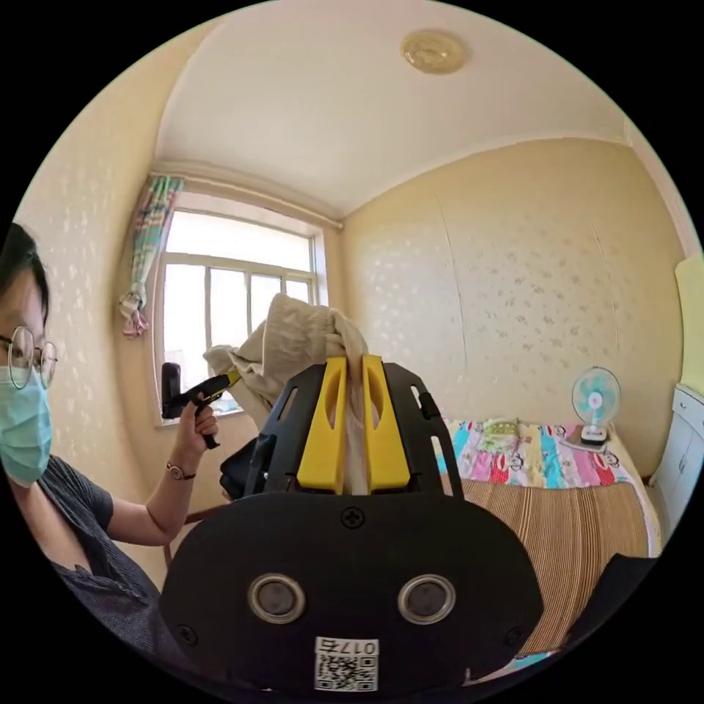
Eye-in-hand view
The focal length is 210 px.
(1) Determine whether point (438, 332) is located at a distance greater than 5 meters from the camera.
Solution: No.
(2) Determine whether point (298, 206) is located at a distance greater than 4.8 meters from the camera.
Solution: No.
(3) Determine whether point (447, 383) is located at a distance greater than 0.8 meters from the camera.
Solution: Yes.
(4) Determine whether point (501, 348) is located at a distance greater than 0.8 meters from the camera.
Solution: Yes.
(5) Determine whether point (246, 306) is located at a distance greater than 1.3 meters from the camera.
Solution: Yes.
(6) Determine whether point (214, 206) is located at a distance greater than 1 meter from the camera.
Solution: Yes.
